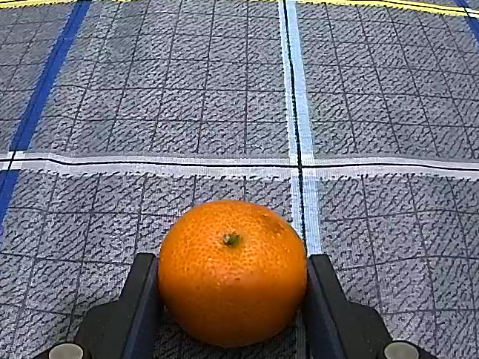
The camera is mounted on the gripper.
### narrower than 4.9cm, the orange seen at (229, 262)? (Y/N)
Y.

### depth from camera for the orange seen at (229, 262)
Around 10.1cm.

